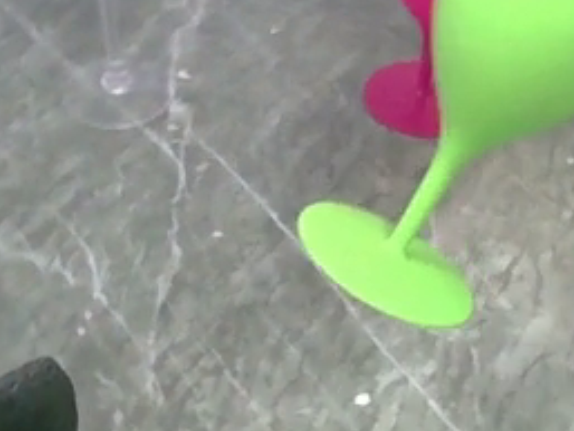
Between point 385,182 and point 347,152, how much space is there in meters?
0.032

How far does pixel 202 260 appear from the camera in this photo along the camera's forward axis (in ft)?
1.727

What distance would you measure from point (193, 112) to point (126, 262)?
127mm

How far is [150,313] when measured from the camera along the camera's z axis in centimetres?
50.0

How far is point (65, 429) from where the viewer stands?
150 mm

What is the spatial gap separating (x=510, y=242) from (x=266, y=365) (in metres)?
0.161

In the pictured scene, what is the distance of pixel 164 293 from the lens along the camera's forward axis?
1.672 feet

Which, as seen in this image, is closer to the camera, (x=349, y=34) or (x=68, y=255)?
(x=68, y=255)

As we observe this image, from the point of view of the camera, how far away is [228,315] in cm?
50.1

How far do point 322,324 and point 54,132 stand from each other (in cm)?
21.2

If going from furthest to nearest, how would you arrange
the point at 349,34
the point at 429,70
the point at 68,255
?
the point at 349,34
the point at 429,70
the point at 68,255

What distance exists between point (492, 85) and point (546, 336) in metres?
0.222

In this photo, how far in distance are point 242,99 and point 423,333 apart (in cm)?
20.9

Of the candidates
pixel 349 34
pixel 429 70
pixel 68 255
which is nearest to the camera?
pixel 68 255

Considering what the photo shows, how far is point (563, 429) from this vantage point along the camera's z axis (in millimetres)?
455

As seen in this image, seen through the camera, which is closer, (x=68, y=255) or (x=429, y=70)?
(x=68, y=255)

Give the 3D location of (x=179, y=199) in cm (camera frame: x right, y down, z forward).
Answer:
(-5.9, -0.8, 55.8)

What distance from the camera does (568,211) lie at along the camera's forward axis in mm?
558

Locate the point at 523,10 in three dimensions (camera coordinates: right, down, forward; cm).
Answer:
(7.2, -6.2, 29.1)

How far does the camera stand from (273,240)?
53.8 cm

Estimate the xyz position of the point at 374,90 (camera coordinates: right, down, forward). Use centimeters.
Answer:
(5.8, -8.0, 62.7)

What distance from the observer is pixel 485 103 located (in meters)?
0.318
